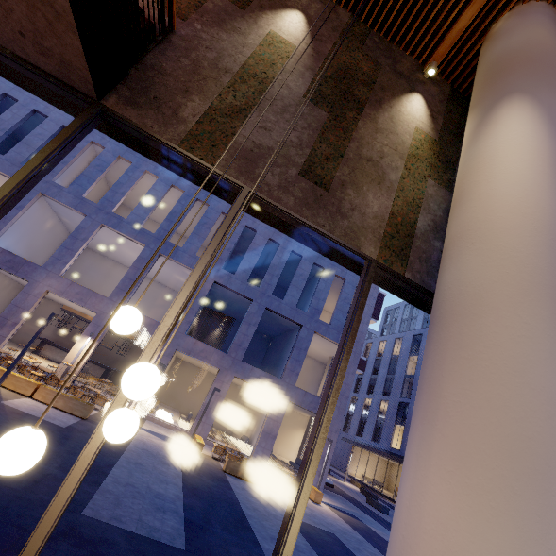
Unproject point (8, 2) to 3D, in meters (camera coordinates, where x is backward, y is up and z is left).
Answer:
(-2.92, 2.66, 2.59)

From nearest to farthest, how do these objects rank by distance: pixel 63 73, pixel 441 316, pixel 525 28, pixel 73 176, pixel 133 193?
1. pixel 441 316
2. pixel 63 73
3. pixel 525 28
4. pixel 73 176
5. pixel 133 193

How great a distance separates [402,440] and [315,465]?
1558 inches

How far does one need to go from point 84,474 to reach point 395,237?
4.42 metres

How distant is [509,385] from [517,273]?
1.07m

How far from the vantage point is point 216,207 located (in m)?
22.5

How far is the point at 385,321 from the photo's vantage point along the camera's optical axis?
55.8 m

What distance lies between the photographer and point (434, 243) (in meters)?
4.62

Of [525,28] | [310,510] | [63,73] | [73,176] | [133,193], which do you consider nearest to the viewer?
[63,73]

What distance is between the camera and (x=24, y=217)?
19167mm

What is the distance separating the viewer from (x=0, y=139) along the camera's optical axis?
19.6 m

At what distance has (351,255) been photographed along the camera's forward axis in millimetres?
4216

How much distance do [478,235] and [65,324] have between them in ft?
93.0

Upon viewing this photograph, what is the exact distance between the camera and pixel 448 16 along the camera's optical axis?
18.1ft

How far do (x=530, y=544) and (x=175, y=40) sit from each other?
20.9 feet

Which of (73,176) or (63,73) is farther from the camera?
(73,176)

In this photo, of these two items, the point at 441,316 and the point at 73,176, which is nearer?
the point at 441,316

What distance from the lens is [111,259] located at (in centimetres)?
2673

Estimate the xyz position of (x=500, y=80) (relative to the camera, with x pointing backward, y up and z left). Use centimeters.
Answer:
(-425, 291, -329)

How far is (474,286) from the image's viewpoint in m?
2.88

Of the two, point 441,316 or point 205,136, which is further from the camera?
point 205,136

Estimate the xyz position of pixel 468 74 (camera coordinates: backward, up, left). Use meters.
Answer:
(-6.04, 4.26, -3.99)

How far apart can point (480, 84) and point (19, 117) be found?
87.3 feet
